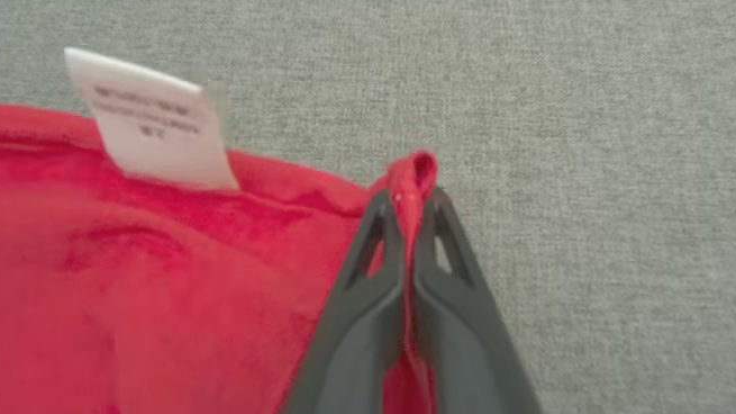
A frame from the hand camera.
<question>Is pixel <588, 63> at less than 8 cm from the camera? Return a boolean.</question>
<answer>false</answer>
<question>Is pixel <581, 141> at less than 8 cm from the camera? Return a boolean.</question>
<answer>false</answer>
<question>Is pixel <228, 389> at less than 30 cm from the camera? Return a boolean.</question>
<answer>true</answer>
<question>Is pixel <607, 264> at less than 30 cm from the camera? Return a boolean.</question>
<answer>true</answer>
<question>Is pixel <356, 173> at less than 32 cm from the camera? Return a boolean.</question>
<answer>true</answer>
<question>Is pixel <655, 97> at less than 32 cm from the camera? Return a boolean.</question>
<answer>true</answer>
